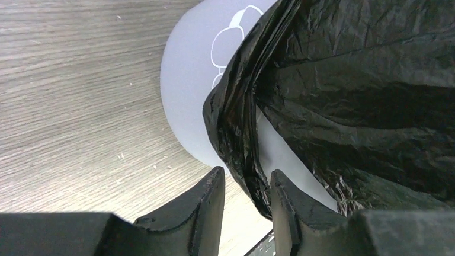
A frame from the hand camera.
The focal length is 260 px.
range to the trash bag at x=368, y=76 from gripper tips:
87 millimeters.
